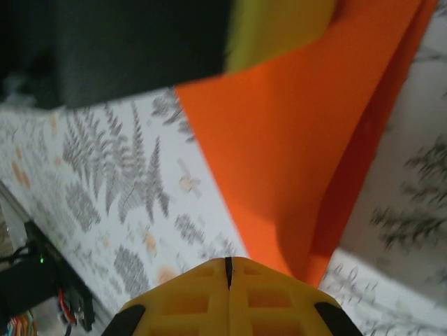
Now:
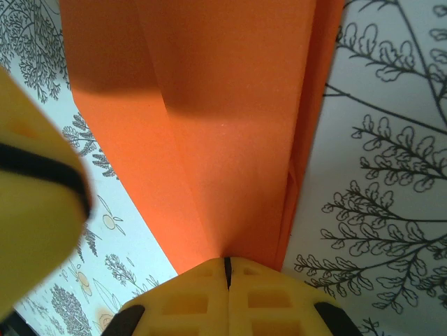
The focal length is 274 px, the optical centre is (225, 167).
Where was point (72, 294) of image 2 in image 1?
[136, 255]
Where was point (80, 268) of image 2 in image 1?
[149, 229]
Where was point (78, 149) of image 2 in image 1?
[166, 118]
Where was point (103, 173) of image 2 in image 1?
[186, 140]
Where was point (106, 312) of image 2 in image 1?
[168, 271]
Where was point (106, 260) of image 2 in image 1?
[177, 221]
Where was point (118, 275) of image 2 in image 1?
[186, 235]
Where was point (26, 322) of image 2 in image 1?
[85, 283]
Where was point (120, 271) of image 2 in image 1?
[189, 231]
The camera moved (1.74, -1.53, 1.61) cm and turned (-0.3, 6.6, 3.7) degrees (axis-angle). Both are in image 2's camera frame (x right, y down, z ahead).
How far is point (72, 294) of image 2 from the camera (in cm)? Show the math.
In image 1: (136, 255)
Lens distortion: small
With the camera's turn undone = (136, 255) rotated by (0.3, -6.6, -3.7) degrees = (106, 264)
Parallax in x = 106 - 72 = 34 px
Pixels from centre = 106 - 225 = -119 px
Depth = (focal length × move right - pixels from centre × move ahead) / parallax = (274 × 1.74 - (-119) × 1.61) / 34 = (476.76 - (-191.59)) / 34 = 668.35 / 34 = 19.7 cm
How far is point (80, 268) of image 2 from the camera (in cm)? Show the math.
In image 1: (149, 229)
Lens distortion: small
With the camera's turn undone = (149, 229) rotated by (0.3, -6.6, -3.7) degrees = (118, 236)
Parallax in x = 118 - 80 = 38 px
Pixels from centre = 118 - 225 = -107 px
Depth = (focal length × move right - pixels from centre × move ahead) / parallax = (274 × 1.74 - (-107) × 1.61) / 38 = (476.76 - (-172.27)) / 38 = 649.03 / 38 = 17.1 cm
